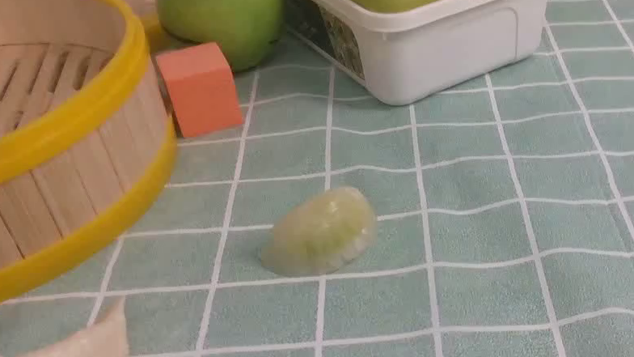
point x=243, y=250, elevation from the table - 0.000 meters
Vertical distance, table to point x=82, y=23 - 0.044 meters
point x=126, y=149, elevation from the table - 0.033 meters
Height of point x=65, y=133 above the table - 0.058 meters
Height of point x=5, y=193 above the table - 0.046 meters
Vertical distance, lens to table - 0.216 meters
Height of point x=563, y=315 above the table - 0.000 meters
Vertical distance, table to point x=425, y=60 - 0.026 meters
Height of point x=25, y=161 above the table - 0.055 meters
